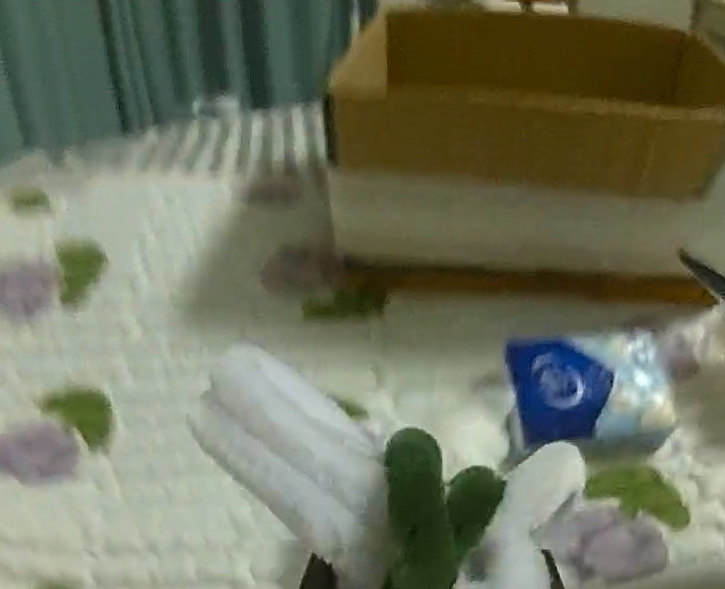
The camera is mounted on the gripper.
Q1. depth from camera for point (402, 401)
Report lengths in cm.
A1. 28.9 cm.

Q2. Which of point (637, 26) or the white-and-green plush toy at (434, 540) is the shorter distance from the camera?
A2. The white-and-green plush toy at (434, 540).

Q3. What's the distance to point (141, 100) from the camera position in cm?
A3. 205.5 cm.

Q4. does point (719, 84) sit closer to the lens than point (462, 172) does
Write 1 for yes and 0 for no.
A4. 0

Q5. What is the distance between the camera and point (601, 120) in cm?
A5. 26.0 cm.

